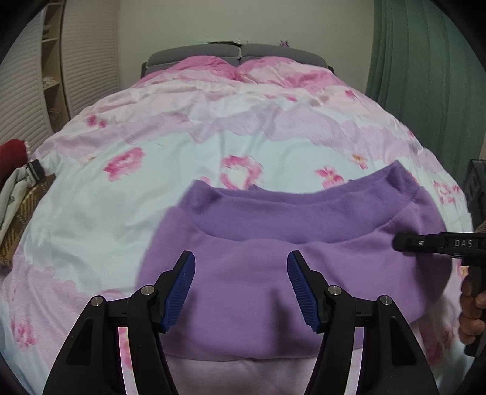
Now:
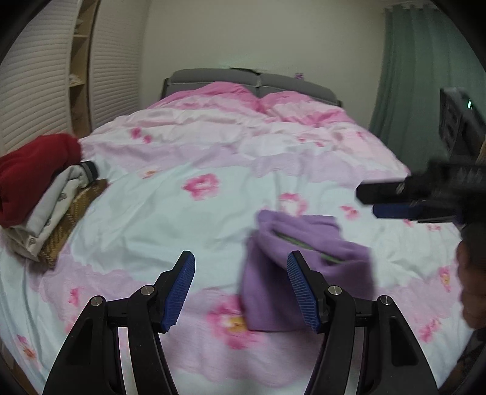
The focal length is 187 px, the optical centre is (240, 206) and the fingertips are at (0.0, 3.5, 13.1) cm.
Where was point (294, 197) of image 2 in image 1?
[242, 161]
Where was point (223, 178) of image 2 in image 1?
[149, 150]
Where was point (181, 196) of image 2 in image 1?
[98, 179]
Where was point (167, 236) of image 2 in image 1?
[82, 227]
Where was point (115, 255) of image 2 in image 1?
[47, 252]
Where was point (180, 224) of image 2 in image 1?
[93, 212]
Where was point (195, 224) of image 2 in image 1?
[107, 210]
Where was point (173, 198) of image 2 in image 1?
[90, 183]
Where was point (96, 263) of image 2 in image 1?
[37, 261]
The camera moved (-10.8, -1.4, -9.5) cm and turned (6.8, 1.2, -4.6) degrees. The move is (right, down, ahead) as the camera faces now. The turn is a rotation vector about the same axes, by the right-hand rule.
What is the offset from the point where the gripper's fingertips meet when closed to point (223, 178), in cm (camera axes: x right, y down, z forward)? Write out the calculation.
Same point in image 1: (149, 150)
Lens distortion: too large to triangulate
Depth ~ 36.5 cm
Right of the camera = (x - centre x) * depth / focal length = (223 - 240) * 36.5 / 187 = -3.3 cm
Down from the camera = (y - centre y) * depth / focal length = (178 - 206) * 36.5 / 187 = -5.5 cm
Offset = (right, down, depth) - fingertips = (-3.3, -5.5, 36.5) - (0.0, 3.5, 13.1) = (-3.3, -9.0, 23.4) cm
Would the fingertips close on that exact spot? no
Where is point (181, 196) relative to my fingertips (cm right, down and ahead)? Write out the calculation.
Same point in image 1: (98, 179)
Lens distortion: too large to triangulate
Depth ~ 31.1 cm
Right of the camera ~ -10.3 cm
Down from the camera ~ -1.7 cm
Offset = (right, down, depth) - fingertips = (-10.3, -1.7, 31.1) - (0.0, 3.5, 13.1) = (-10.3, -5.2, 18.0) cm
Would the fingertips close on that exact spot? no
